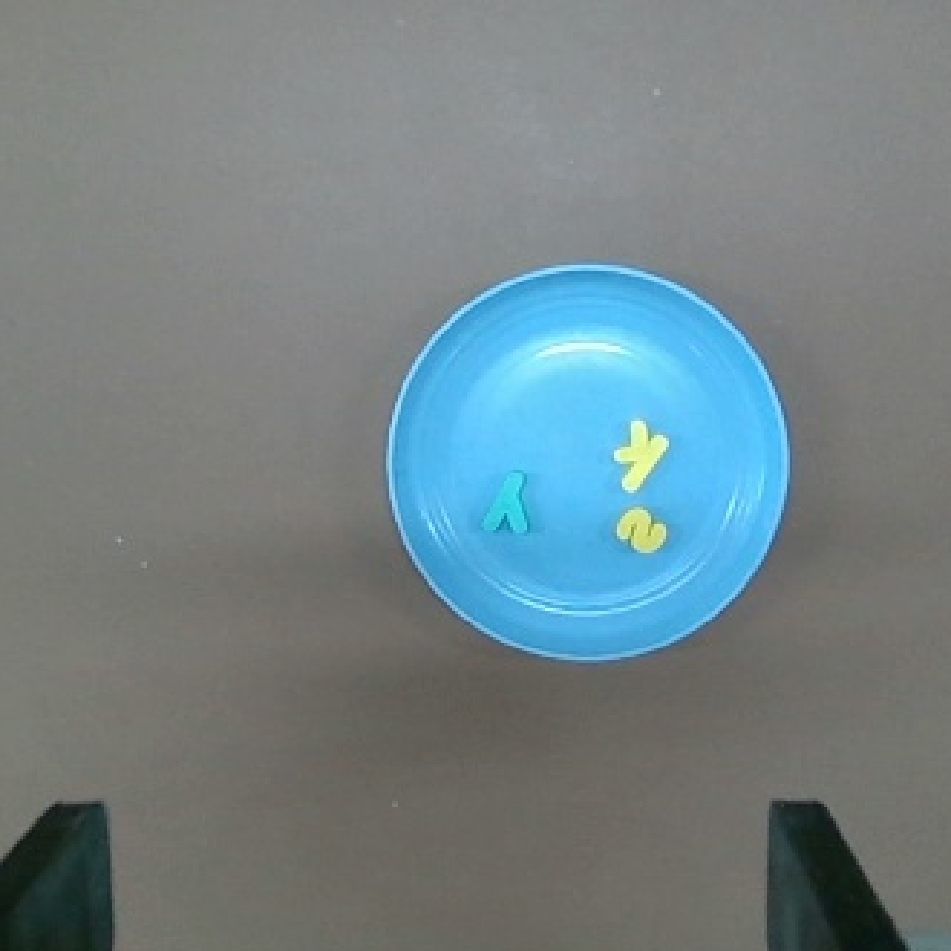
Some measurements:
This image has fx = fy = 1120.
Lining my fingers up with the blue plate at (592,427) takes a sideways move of 0.049 m to the right.
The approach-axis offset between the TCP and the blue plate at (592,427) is 0.405 m.
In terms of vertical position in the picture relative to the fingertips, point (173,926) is further down.
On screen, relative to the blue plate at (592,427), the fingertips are lower.
